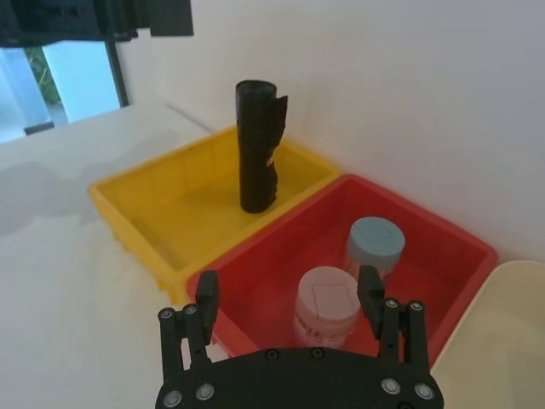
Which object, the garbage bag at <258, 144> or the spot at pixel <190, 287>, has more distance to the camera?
Comparing the spot at pixel <190, 287> and the garbage bag at <258, 144>, the more distant object is the garbage bag at <258, 144>.
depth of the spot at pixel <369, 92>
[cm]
The spot at pixel <369, 92> is at a depth of 39.1 cm.
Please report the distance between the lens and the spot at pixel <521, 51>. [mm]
The spot at pixel <521, 51> sits 272 mm from the camera.
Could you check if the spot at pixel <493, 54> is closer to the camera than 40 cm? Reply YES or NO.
YES
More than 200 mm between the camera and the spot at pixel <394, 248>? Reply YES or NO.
YES
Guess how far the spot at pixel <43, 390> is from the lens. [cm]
The spot at pixel <43, 390> has a depth from the camera of 30.0 cm.
